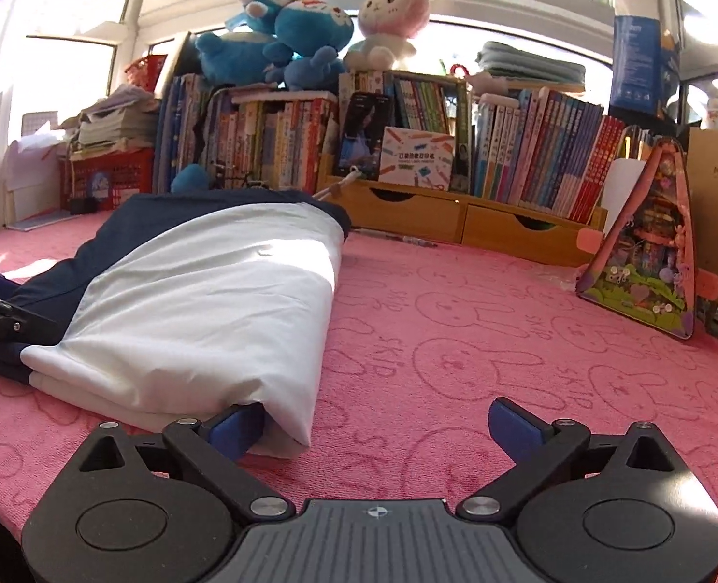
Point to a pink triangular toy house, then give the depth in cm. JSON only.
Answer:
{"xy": [649, 242], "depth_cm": 34.4}

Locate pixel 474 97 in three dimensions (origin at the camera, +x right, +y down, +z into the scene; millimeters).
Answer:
(197, -345, 548)

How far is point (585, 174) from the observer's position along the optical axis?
518 mm

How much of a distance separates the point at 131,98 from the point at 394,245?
629 mm

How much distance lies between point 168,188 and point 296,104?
0.305 meters

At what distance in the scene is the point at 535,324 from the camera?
31.4cm

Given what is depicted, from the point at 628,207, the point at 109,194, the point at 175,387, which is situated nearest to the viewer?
the point at 175,387

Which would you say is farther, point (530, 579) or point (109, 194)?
point (109, 194)

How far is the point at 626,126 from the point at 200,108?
795 millimetres

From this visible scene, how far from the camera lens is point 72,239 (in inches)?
17.44

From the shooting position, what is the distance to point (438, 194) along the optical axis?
0.558 meters

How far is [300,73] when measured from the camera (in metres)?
0.576

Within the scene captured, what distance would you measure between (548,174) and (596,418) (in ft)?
1.609

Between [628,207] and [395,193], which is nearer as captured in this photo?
[628,207]

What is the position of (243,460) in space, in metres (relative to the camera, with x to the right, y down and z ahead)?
(-0.051, 0.072, 0.139)

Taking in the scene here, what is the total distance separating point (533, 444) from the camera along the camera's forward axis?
8.8 centimetres

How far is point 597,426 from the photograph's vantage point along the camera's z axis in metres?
0.175

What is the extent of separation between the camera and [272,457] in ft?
0.464
